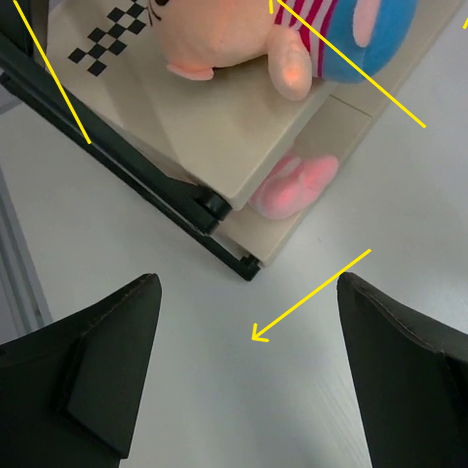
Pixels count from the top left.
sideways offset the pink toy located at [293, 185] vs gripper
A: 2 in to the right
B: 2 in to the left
A

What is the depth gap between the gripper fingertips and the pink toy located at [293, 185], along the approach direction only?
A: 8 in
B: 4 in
A

